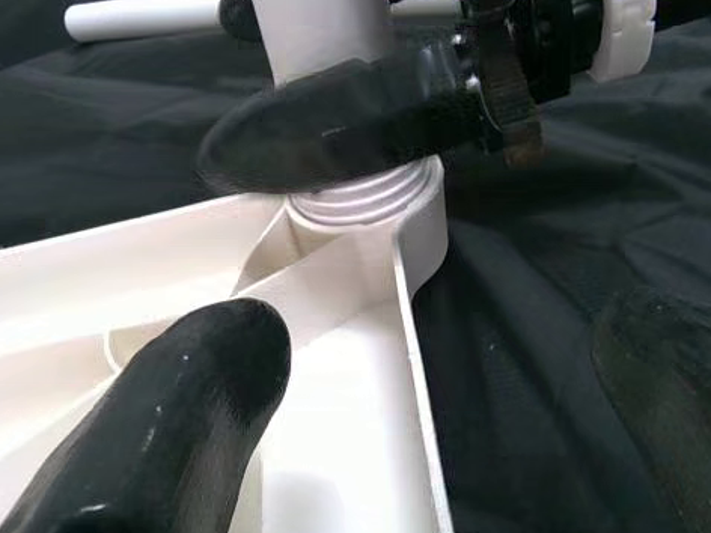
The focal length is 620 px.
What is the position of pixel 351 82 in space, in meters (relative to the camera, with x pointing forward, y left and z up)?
(0.150, 0.001, 0.045)

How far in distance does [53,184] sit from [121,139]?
0.04 meters

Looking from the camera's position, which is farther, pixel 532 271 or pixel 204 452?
pixel 532 271

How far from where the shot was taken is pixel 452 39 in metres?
0.15

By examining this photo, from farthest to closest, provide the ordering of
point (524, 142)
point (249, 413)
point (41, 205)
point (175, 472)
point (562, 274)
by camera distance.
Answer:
point (41, 205) → point (562, 274) → point (524, 142) → point (249, 413) → point (175, 472)

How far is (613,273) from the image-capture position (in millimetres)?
187

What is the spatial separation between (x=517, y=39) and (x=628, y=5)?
2.6 centimetres

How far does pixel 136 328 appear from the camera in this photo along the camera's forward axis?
17.1 centimetres

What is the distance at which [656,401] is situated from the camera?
7.8 centimetres

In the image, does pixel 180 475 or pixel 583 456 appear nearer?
pixel 180 475

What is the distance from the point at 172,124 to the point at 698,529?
0.927ft

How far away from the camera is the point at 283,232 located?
192 mm

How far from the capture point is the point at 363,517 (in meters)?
0.14

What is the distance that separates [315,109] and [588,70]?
0.07 metres

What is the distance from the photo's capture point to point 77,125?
315mm

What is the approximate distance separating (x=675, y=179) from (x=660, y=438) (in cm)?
16.1

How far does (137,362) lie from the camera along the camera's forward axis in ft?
0.24

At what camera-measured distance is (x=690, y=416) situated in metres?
0.07

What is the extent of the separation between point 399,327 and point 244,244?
0.208 ft

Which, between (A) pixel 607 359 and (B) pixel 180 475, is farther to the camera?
(A) pixel 607 359

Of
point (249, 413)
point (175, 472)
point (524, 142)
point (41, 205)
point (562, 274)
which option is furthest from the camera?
point (41, 205)

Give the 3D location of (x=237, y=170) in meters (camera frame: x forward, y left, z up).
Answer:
(0.166, 0.031, 0.025)

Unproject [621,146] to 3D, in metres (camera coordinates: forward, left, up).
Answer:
(0.228, -0.101, 0.046)
